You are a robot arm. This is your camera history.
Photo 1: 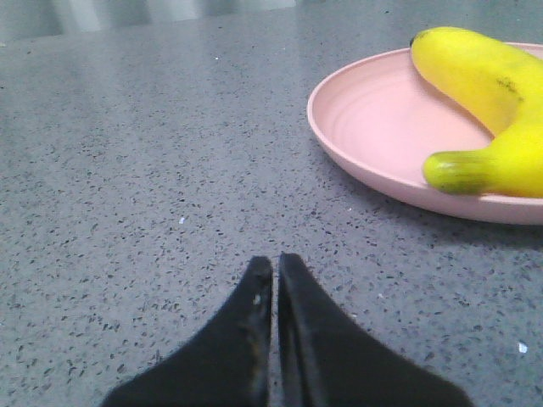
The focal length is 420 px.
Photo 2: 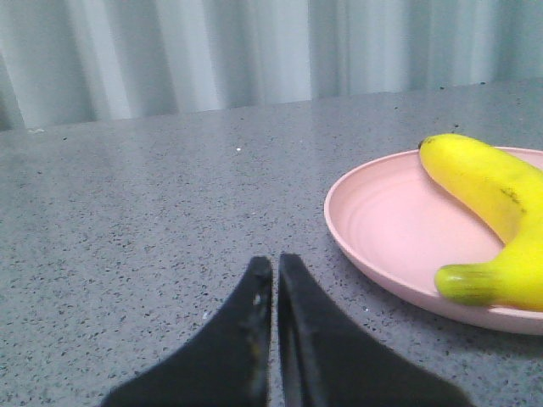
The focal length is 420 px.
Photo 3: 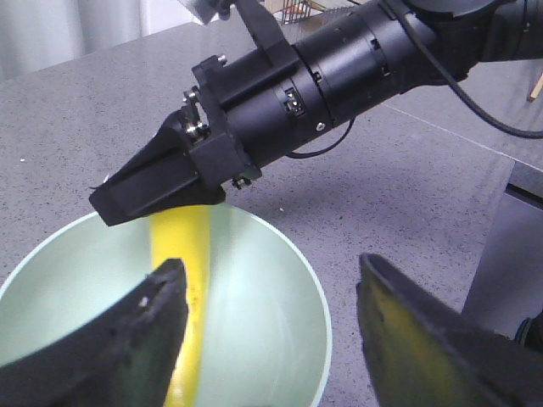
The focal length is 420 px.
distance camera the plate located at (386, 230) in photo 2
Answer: Around 288 millimetres.
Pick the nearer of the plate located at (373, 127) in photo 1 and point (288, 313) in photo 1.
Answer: Point (288, 313) in photo 1.
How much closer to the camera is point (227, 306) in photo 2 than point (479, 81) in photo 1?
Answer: 157 millimetres.
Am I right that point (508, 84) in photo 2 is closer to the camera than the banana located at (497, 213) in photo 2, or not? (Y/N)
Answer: N.
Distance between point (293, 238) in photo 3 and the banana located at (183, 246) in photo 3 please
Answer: Around 174 millimetres.
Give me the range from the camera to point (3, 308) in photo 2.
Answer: Around 255 millimetres.
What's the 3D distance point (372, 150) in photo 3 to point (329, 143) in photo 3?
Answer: Around 62 millimetres.
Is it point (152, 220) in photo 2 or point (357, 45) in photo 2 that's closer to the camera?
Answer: Point (152, 220) in photo 2.
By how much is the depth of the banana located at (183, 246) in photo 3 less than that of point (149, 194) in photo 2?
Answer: 102 millimetres.
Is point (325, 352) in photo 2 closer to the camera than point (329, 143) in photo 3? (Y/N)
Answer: Y.
